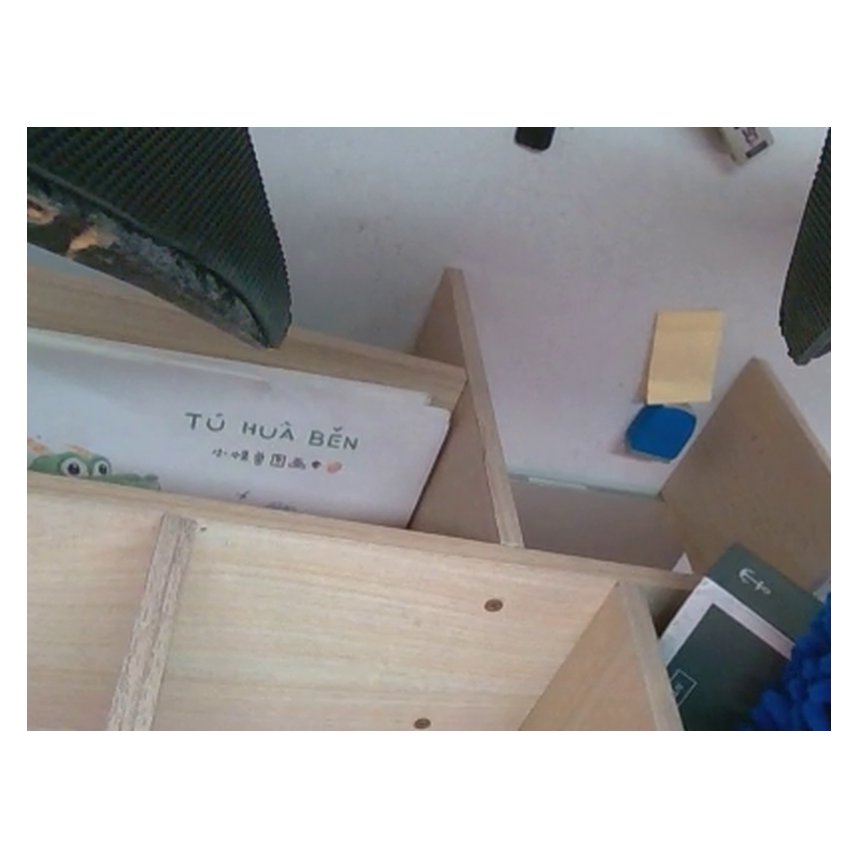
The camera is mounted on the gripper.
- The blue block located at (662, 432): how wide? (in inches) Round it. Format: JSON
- {"estimate_in": 2}
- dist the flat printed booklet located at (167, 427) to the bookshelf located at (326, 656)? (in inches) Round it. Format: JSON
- {"estimate_in": 5}
